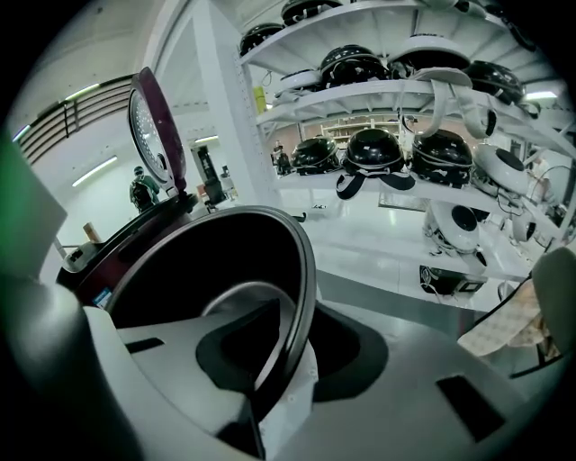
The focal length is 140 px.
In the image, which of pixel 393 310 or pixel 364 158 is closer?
pixel 364 158

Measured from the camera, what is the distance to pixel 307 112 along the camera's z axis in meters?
0.69

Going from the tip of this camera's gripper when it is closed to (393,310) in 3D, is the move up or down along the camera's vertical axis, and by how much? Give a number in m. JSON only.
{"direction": "down", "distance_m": 0.425}

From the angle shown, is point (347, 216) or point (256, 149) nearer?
point (256, 149)

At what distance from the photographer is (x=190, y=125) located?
293.2 centimetres

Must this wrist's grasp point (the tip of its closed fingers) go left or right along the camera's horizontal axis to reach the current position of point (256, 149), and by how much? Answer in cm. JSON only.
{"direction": "left", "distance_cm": 21.9}

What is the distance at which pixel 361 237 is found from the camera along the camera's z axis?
85.8cm

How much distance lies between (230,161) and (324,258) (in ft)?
2.93

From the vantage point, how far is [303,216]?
0.76 meters

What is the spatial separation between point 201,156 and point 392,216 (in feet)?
21.75

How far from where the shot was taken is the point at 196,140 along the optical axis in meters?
3.66

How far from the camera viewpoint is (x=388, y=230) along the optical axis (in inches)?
33.33

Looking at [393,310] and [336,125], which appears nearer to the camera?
[393,310]

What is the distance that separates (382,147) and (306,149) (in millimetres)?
467

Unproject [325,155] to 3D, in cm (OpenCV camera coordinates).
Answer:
(22.3, -53.7, 82.1)

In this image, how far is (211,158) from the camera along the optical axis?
4920 mm

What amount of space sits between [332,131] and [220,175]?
517.0 centimetres

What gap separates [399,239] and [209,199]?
4.41 meters

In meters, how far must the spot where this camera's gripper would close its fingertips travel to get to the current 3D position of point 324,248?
0.79

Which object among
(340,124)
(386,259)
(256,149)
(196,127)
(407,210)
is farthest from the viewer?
(340,124)

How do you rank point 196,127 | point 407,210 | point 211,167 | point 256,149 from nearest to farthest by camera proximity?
point 256,149
point 407,210
point 196,127
point 211,167

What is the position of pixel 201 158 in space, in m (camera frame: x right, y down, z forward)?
(-3.776, -3.227, 4.602)

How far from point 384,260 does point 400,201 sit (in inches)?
32.98

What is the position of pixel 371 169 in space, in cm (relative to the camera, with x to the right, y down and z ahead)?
(38.2, -31.8, 56.6)

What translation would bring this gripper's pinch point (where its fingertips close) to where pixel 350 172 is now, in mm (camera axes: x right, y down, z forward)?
(332, -404, 576)

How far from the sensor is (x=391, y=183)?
0.46 meters

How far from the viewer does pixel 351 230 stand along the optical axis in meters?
0.94
